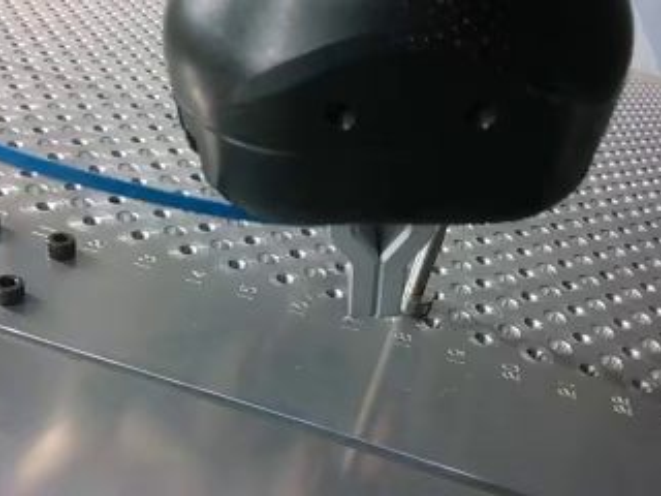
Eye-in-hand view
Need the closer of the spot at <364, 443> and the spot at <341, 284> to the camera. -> spot at <364, 443>
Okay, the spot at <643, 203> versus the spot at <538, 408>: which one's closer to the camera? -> spot at <538, 408>
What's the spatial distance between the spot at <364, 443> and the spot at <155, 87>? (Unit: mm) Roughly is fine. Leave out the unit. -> 278
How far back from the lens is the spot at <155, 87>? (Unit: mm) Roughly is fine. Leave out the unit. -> 383
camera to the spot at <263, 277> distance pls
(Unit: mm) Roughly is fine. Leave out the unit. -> 241
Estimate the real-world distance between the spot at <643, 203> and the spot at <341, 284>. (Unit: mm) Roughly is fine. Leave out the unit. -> 245
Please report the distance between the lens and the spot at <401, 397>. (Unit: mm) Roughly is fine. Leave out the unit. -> 201
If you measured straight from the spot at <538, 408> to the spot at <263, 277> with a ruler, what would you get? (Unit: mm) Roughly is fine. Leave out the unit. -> 109
